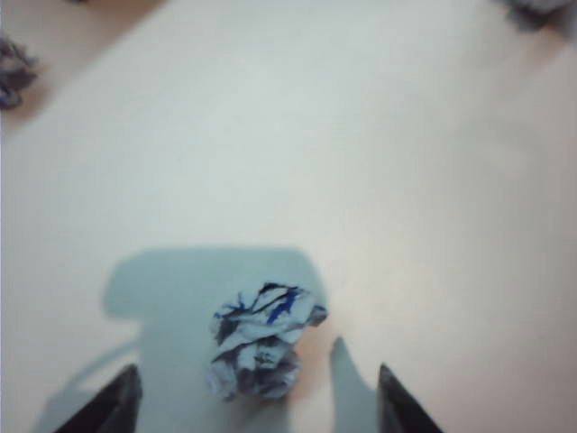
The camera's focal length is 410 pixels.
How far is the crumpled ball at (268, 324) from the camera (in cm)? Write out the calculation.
True size: about 3.9 cm
Edge pixels: (265, 397), (271, 282)
Size in the image = sqrt((271 - 265)^2 + (397 - 282)^2) = 115 px
Depth = focal length * true size / size in the image = 410 * 3.9 / 115 = 13.9 cm
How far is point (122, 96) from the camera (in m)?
0.188
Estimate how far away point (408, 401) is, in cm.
8.3
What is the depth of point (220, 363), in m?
0.135
